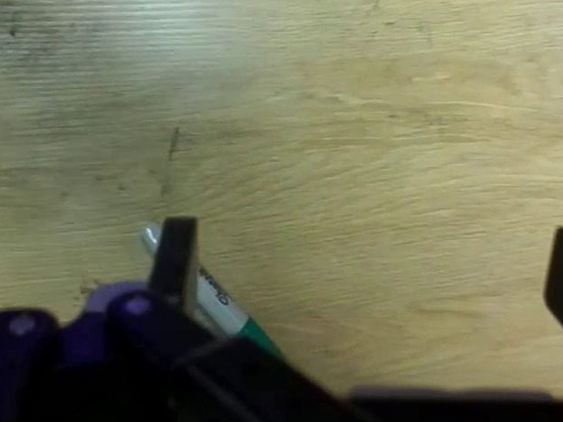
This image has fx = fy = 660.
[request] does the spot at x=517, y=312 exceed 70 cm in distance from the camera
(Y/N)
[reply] N
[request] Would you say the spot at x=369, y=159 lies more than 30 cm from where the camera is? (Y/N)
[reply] Y
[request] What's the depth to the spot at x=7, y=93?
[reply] 39.1 cm
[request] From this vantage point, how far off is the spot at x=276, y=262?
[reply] 43.1 cm
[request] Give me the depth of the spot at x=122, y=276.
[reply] 41.3 cm
